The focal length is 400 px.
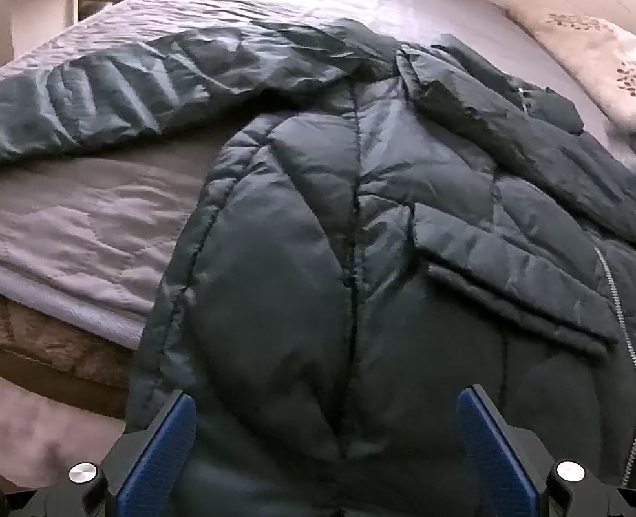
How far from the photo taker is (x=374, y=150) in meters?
0.23

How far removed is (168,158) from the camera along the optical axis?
225 mm

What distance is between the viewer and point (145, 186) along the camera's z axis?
208 millimetres

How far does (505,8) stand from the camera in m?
1.50

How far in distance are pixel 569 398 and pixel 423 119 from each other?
218 mm

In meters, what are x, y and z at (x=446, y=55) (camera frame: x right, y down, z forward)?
(0.156, -0.256, 0.424)

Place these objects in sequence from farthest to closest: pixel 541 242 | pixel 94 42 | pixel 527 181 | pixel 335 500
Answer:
pixel 94 42 > pixel 527 181 > pixel 541 242 > pixel 335 500

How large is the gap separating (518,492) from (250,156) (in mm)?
177

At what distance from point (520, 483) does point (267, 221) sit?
0.13 m

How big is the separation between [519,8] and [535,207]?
185.4 centimetres

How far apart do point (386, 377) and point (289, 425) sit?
0.144 feet

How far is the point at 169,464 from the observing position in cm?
8.4

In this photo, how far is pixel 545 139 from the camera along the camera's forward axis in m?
0.34

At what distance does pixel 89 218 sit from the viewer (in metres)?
0.18

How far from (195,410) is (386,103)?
0.834 ft

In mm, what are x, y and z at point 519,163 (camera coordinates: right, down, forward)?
(163, -80, 285)

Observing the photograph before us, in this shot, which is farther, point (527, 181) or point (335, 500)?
point (527, 181)

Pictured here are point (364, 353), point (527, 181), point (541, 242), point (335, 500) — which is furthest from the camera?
point (527, 181)

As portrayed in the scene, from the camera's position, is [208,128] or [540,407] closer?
[540,407]

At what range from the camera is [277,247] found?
156 millimetres

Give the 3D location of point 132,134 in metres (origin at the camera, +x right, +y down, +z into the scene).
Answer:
(-0.115, -0.079, 0.217)

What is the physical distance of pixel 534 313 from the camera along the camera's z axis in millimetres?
174

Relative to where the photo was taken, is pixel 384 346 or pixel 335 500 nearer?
pixel 335 500
